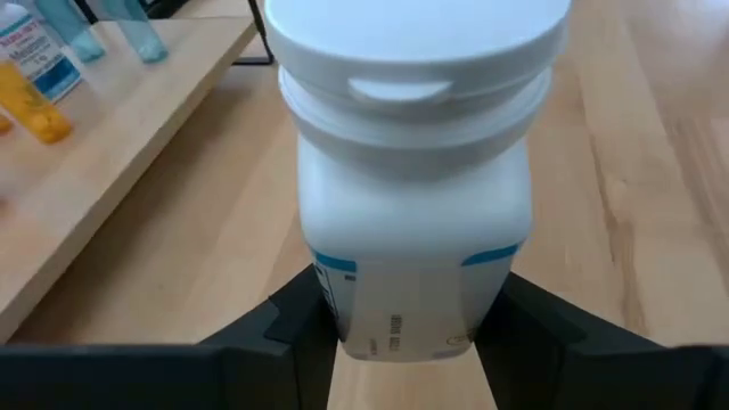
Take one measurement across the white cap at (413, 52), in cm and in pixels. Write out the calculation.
Actual size ≈ 3.0 cm
Edges: (273, 52), (557, 52)
Size in the image = 557 − 273 = 284 px
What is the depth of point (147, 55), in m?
0.308
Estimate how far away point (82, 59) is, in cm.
33.1
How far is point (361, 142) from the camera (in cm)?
4.2
